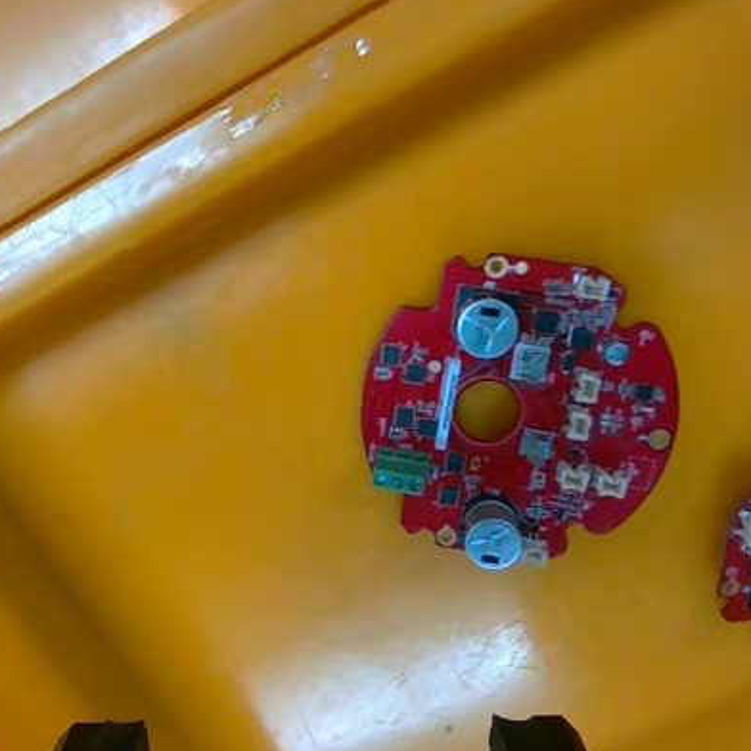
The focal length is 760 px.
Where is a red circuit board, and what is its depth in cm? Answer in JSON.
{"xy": [621, 437], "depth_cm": 21.9}
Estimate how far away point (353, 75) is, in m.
0.144
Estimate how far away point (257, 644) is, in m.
0.253
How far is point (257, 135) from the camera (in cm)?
14.7
